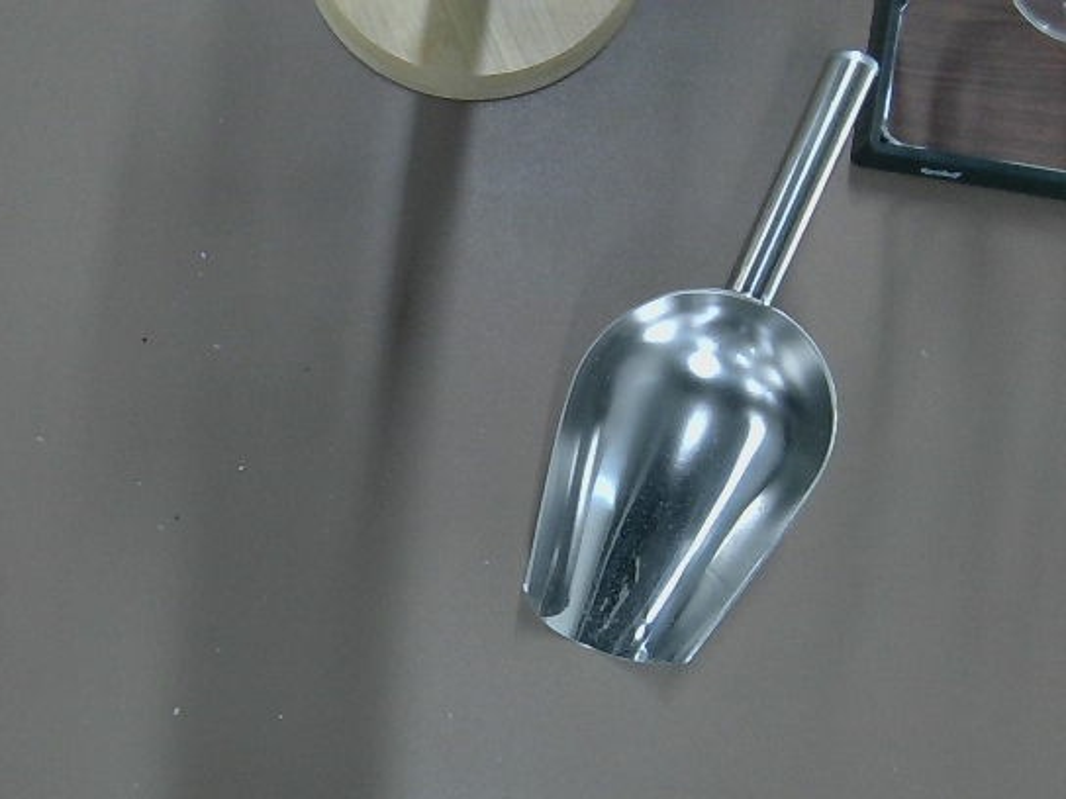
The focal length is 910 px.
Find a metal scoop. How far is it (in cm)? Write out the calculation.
Position in the image: (698, 422)
Edge pixels: (649, 303), (833, 422)
Size in pixels = √((833 - 649)² + (422 - 303)²) = 219 px
True size ≈ 8.3 cm
Distance from the camera = focal length × true size / size in pixels = 910 × 8.3 / 219 = 34.5 cm
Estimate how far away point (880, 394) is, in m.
0.376
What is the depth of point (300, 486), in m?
0.379
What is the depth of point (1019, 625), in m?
0.370
